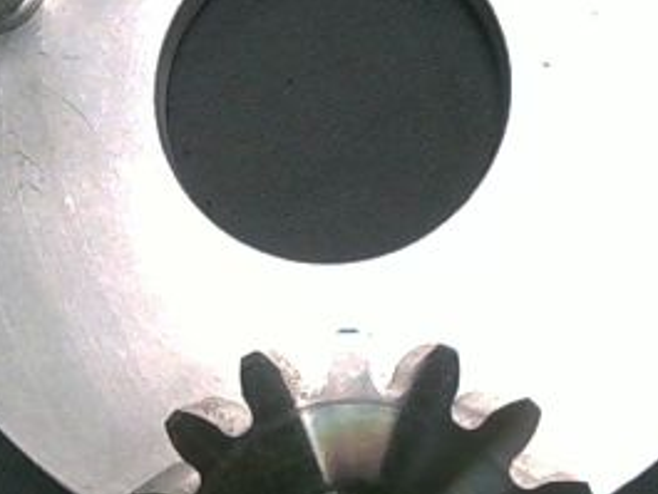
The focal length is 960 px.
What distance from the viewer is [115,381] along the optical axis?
134 millimetres

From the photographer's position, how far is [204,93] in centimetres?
14.6

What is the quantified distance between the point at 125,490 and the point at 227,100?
0.195ft

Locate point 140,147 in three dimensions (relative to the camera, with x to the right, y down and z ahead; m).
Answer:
(-0.027, -0.014, 0.139)

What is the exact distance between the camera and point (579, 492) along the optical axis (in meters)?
0.081

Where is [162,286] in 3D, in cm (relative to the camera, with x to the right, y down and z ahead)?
(-2.4, 0.6, 13.6)

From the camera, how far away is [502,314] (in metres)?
0.132

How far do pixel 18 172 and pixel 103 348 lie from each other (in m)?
0.029

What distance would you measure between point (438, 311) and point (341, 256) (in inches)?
0.68

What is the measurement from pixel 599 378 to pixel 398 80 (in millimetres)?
52

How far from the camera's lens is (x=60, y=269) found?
136 millimetres

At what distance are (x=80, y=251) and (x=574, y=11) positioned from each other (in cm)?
7.7

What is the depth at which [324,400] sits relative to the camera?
0.083m

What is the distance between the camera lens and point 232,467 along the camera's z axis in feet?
0.268

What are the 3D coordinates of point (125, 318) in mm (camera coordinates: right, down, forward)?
(-29, 10, 135)

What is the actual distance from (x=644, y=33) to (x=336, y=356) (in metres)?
0.061

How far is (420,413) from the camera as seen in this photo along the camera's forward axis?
82mm

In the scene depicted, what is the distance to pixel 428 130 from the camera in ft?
0.471
